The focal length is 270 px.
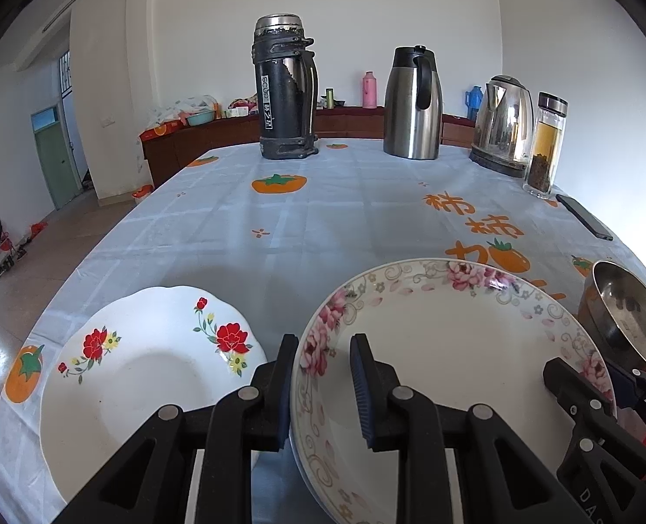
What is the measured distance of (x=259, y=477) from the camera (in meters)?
0.100

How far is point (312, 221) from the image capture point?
11.99 inches

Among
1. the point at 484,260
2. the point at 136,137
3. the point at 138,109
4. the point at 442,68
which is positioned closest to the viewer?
the point at 484,260

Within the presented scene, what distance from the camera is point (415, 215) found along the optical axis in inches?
12.30

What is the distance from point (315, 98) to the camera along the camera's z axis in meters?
0.473

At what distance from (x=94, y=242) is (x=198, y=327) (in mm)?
2908

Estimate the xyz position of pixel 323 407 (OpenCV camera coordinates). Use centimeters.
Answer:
(0.0, 6.4, 10.5)

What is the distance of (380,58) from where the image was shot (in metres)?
1.887

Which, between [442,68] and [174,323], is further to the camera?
[442,68]

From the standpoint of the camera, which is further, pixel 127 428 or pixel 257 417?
pixel 127 428

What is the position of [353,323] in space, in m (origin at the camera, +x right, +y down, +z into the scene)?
(0.017, 0.033, 0.143)

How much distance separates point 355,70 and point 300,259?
249.7 cm

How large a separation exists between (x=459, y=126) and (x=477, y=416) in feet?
8.019

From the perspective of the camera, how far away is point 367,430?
2.62 inches

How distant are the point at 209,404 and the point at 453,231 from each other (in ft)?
0.951

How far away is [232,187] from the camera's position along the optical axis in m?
0.413

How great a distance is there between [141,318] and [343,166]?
0.414 metres

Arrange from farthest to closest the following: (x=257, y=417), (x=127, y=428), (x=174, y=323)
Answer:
1. (x=174, y=323)
2. (x=127, y=428)
3. (x=257, y=417)

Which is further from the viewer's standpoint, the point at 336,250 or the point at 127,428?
the point at 336,250

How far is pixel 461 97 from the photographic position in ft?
6.562

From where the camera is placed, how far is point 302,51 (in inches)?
15.80

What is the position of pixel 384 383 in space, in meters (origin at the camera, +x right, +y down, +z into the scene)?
(0.020, 0.041, 0.081)

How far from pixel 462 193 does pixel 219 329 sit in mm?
391
